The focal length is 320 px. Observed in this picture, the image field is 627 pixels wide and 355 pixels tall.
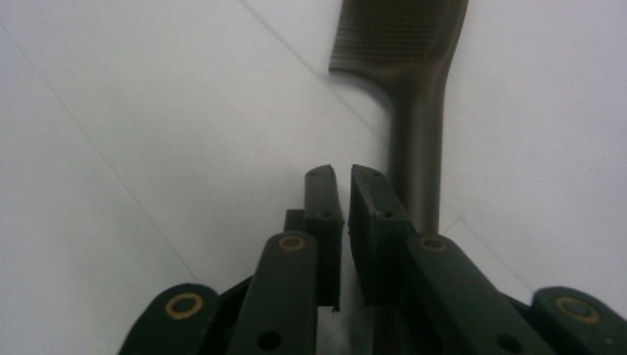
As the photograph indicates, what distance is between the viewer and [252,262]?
0.127 meters

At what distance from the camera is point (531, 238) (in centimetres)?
11.8

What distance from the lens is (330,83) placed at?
0.443ft

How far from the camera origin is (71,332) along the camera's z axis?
5.09 inches

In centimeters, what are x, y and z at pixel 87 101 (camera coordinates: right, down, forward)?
(-10.2, -3.4, 14.5)

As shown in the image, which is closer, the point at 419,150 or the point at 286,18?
the point at 419,150

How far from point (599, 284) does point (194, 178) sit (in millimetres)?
157

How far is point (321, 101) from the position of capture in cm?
13.4

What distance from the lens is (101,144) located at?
0.141 metres

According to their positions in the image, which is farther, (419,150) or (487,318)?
(419,150)

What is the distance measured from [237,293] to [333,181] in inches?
1.58

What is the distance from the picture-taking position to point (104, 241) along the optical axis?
13.4 cm

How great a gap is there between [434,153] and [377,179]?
4.2 cm

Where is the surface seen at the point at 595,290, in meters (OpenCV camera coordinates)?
(0.100, 0.040, 0.113)

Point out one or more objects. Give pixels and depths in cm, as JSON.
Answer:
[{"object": "handle", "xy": [414, 148], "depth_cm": 12.1}, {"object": "ridged blade", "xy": [402, 45], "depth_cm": 13.0}]

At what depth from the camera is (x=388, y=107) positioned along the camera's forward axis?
131 mm

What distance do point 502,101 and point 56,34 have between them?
0.662 feet

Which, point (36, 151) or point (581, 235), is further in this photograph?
point (36, 151)
